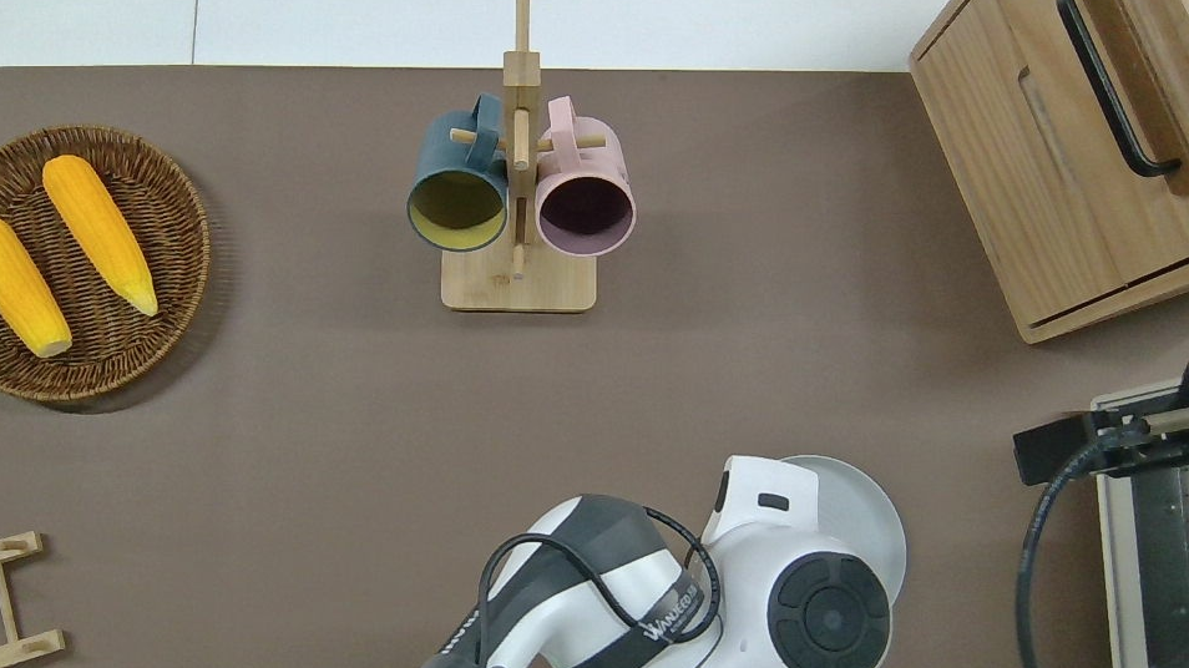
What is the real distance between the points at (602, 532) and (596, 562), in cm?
1.7
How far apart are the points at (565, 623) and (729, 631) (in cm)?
9.3
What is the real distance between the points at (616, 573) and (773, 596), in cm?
8.5
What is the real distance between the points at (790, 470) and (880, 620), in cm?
16.9
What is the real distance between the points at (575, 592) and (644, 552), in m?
0.05
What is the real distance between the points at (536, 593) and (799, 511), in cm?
22.5
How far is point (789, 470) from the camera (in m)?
0.61
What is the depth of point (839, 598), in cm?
45.2
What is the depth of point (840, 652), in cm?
44.7
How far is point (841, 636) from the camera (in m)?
0.45
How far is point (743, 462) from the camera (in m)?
0.61
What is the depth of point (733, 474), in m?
0.61
